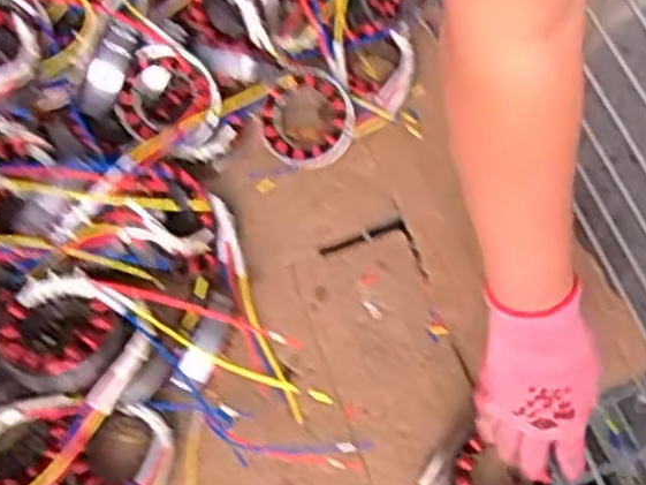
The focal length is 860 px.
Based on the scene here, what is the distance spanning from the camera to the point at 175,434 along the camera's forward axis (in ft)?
2.321

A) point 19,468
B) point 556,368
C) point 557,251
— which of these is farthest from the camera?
point 19,468

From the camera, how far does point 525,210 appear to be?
0.449 meters

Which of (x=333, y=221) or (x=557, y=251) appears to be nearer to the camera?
(x=557, y=251)

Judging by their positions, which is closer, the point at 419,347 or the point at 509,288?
the point at 509,288

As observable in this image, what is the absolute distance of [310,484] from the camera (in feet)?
2.372

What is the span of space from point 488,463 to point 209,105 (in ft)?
1.269

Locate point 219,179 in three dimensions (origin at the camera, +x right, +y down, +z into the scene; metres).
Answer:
(-0.099, -0.061, 0.818)

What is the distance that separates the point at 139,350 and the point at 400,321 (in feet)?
0.780

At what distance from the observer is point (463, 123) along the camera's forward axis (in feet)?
1.282

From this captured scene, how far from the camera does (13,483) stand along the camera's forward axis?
2.242ft

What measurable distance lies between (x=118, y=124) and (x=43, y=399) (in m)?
0.255

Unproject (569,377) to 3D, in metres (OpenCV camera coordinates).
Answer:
(0.152, 0.083, 0.526)

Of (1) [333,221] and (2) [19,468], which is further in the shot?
(1) [333,221]

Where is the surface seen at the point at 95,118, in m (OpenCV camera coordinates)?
(-0.203, -0.111, 0.761)

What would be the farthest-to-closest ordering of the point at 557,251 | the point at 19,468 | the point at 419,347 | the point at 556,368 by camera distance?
1. the point at 419,347
2. the point at 19,468
3. the point at 556,368
4. the point at 557,251

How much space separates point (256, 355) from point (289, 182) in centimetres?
20.0

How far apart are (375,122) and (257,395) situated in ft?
0.903

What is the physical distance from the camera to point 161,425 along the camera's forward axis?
699 millimetres

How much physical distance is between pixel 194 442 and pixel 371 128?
325 mm

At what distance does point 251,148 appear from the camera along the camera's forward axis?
831 millimetres

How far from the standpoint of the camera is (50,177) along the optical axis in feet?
2.270

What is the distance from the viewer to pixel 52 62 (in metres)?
0.761
